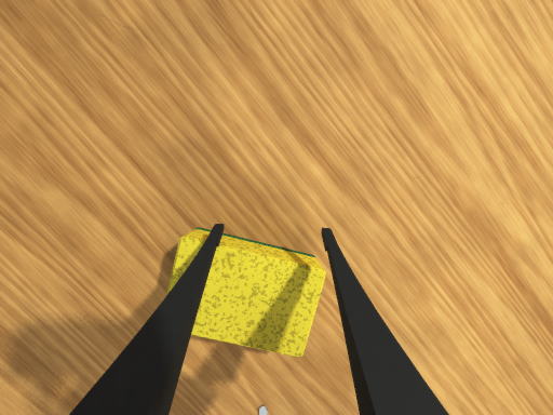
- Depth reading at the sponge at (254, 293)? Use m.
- 0.156 metres
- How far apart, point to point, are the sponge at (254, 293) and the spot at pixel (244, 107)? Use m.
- 0.146 metres
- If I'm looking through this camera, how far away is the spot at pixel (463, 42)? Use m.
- 0.184 metres
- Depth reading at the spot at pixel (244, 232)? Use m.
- 0.190 metres
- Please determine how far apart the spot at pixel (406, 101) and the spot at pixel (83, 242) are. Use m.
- 0.298 metres
